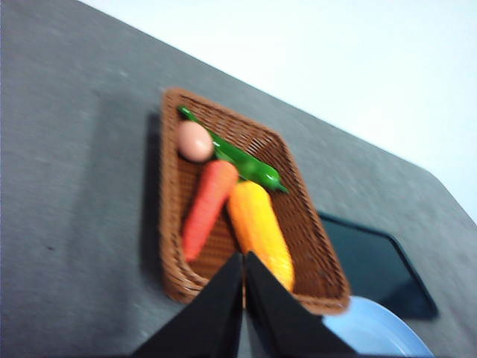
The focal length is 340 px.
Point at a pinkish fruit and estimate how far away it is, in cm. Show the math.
Pixel: (194, 140)
Endpoints: (195, 122), (195, 162)
Span in pixels = 162 − 122 = 40 px
Physical span ≈ 5.0 cm
Distance from the camera = focal length × physical span / span in pixels = 340 × 5.0 / 40 = 42.5 cm
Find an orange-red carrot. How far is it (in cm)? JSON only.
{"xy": [209, 207], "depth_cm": 34.9}
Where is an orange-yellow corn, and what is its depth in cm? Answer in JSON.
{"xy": [261, 233], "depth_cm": 34.7}
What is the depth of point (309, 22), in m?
0.734
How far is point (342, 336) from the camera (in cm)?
38.0
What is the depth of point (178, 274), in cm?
24.5
